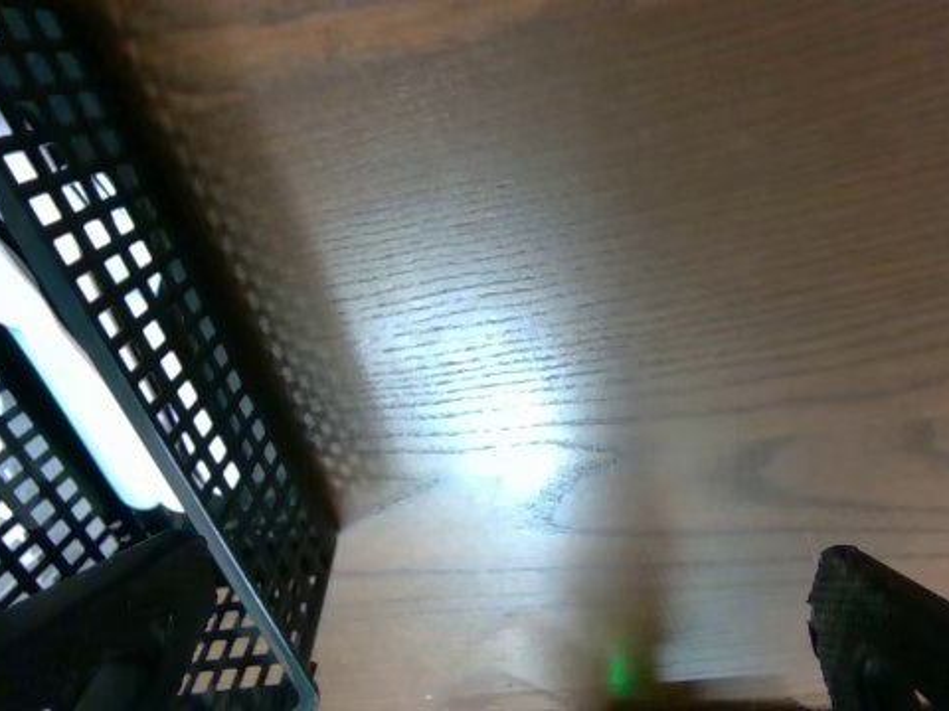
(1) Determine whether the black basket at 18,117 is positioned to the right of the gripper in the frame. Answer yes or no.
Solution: no
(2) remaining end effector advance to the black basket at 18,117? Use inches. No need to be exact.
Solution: roughly 5 in
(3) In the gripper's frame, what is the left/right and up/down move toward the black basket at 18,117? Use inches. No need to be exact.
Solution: 5 in left and 2 in up
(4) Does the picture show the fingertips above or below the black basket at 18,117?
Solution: below
